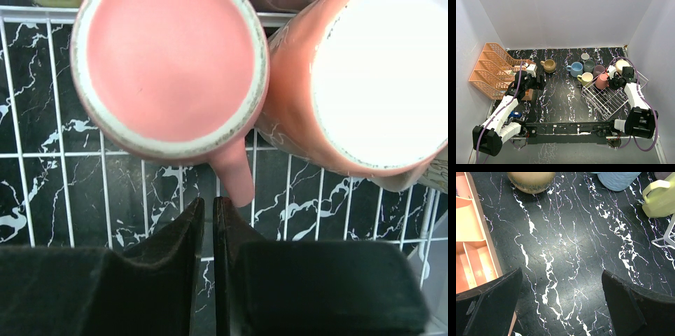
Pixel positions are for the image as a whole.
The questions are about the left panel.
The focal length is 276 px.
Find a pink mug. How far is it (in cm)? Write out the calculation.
Pixel: (171, 70)
Edges: (82, 103), (262, 103)
Apparent size = 262 − 82 = 180 px
Actual size ≈ 5.5 cm
Depth = focal length × actual size ÷ apparent size = 276 × 5.5 ÷ 180 = 8.4 cm
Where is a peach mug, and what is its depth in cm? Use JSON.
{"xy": [371, 84], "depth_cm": 10.3}
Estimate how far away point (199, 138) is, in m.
0.086
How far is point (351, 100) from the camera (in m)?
0.103
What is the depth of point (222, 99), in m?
0.084
